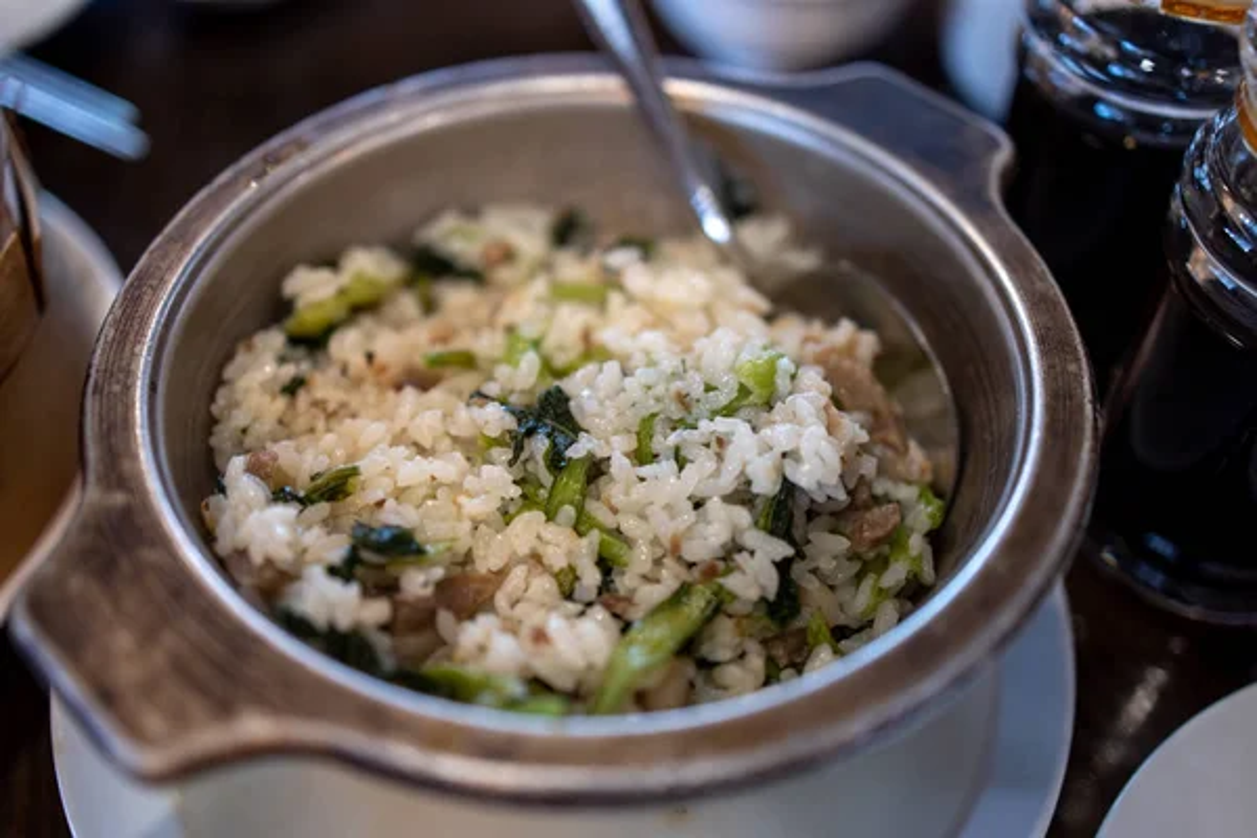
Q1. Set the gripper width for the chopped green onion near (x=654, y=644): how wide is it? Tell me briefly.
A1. About 9 millimeters across.

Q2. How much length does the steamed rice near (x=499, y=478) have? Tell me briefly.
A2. around 141 millimeters

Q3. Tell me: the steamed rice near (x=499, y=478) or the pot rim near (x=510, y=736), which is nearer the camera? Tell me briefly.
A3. Should be the pot rim.

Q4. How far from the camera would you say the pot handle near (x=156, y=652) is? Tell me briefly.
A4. Maybe 265 millimeters.

